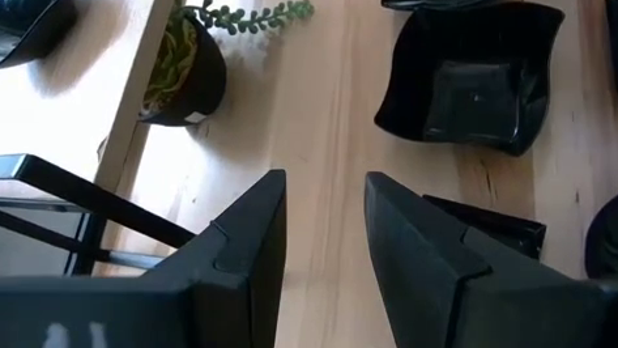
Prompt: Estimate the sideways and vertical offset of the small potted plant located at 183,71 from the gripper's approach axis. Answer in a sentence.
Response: To center the small potted plant located at 183,71 on the tool axis, the gripper moves 99 millimeters to the left and 24 millimeters down.

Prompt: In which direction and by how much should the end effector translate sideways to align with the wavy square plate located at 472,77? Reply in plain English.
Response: Roughly 105 millimeters to the right for the wavy square plate located at 472,77.

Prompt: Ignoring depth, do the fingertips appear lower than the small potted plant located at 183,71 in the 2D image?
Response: Yes.

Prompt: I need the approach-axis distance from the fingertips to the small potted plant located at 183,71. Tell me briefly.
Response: 236 millimeters more.

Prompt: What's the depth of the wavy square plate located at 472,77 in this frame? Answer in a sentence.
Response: That's 272 millimeters.

